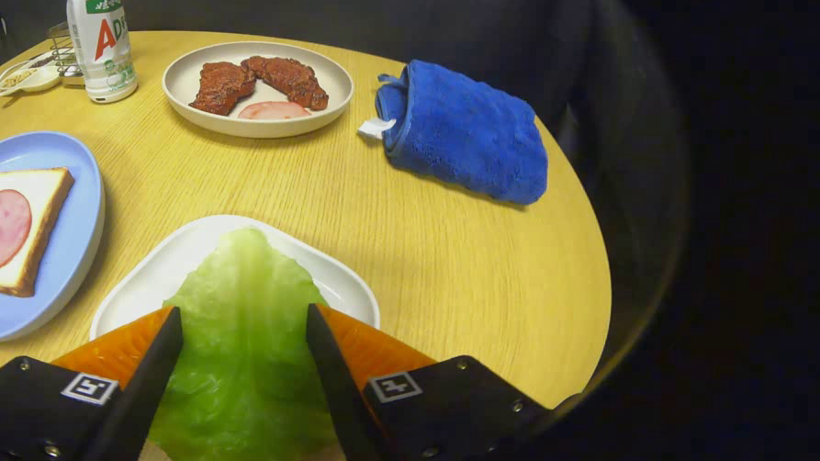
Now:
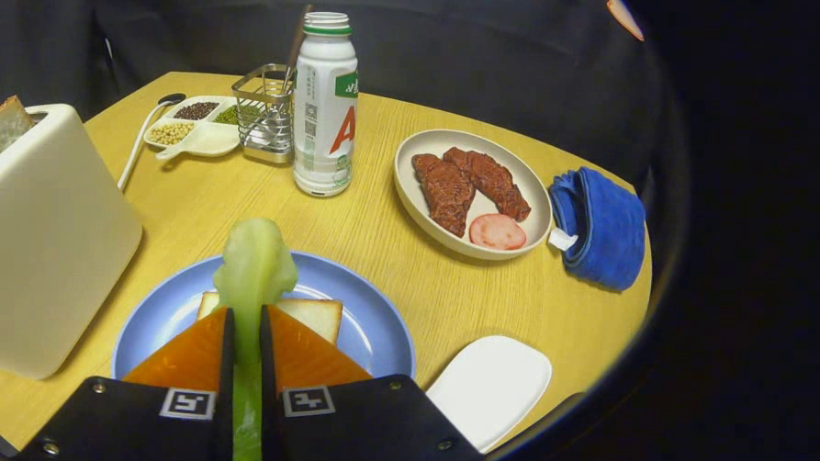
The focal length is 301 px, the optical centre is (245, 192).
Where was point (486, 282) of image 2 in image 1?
[249, 162]
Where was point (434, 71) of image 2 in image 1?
[270, 5]
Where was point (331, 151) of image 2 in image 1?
[96, 57]
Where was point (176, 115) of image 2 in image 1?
[29, 66]
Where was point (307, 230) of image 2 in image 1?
[81, 127]
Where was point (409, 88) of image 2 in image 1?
[246, 24]
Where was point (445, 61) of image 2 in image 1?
out of view
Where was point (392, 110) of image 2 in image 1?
[218, 41]
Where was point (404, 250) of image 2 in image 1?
[159, 134]
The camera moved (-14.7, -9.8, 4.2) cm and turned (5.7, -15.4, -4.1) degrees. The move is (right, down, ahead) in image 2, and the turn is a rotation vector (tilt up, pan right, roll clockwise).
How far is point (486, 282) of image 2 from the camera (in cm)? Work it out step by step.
Same point in image 1: (249, 162)
Lens distortion: too large to triangulate
Estimated depth ≈ 19.5 cm
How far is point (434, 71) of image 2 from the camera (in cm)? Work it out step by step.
Same point in image 1: (270, 5)
Lens distortion: too large to triangulate
Estimated depth ≈ 43.2 cm
